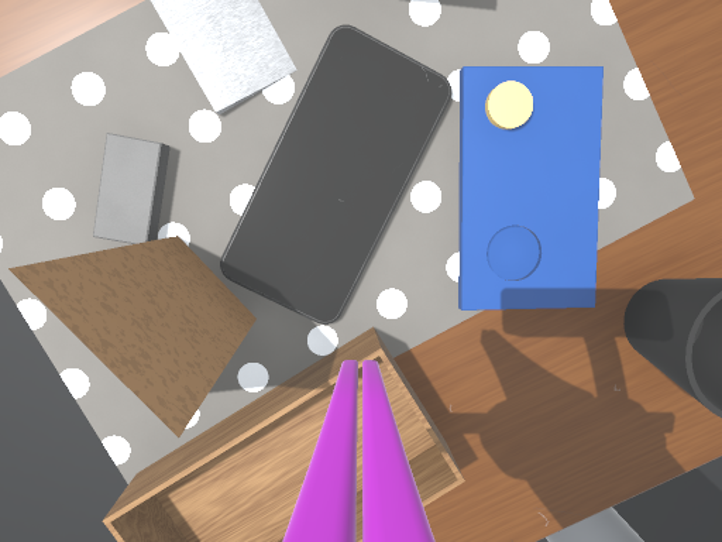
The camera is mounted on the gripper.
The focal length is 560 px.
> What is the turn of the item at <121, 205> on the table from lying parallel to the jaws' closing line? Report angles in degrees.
80
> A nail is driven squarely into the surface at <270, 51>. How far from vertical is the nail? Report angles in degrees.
10
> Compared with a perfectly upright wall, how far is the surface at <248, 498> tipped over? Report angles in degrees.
90
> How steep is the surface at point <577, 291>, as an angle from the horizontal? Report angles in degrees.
0
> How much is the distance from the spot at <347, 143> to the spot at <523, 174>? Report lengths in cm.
10
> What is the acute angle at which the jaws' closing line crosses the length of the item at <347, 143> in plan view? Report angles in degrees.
64
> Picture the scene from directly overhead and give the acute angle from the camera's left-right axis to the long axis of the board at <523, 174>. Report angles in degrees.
89
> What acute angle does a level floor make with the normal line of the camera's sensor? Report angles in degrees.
83
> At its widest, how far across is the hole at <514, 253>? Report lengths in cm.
3
